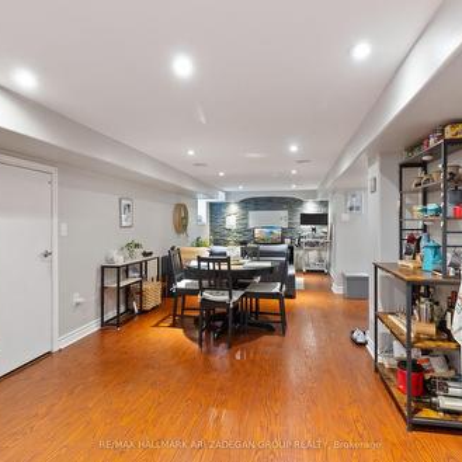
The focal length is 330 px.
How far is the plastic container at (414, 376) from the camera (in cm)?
240.8
